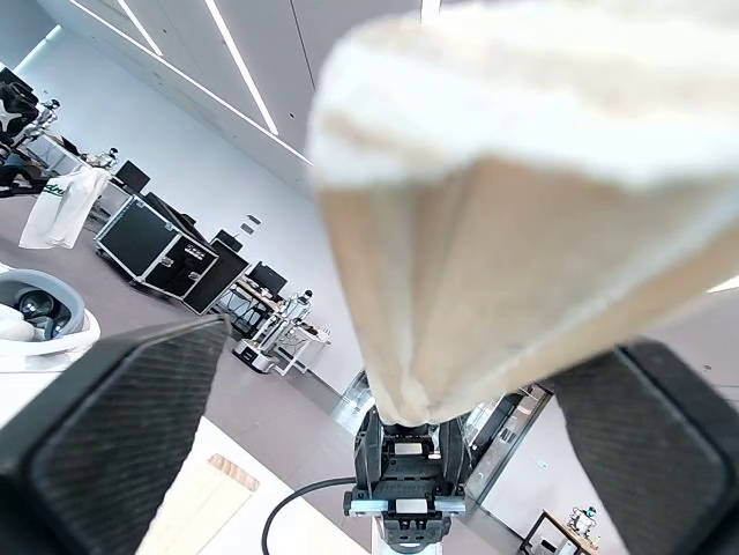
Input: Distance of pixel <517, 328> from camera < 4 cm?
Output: no
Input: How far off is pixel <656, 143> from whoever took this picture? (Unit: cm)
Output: 7.4 cm
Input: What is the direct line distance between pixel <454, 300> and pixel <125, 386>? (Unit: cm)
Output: 6.3 cm
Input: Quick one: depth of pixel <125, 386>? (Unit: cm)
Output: 5.6 cm
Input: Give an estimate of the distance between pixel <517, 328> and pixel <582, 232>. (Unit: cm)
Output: 2.3 cm
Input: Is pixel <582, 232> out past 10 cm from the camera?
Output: no
